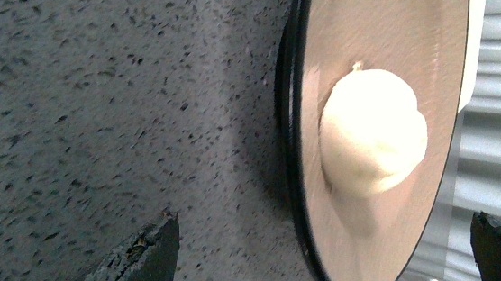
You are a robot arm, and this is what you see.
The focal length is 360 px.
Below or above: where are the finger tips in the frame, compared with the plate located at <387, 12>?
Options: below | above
below
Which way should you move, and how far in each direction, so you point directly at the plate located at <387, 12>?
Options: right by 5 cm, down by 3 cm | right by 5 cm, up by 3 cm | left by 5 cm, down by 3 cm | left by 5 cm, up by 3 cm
right by 5 cm, up by 3 cm
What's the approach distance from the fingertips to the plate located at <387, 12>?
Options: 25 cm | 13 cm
13 cm
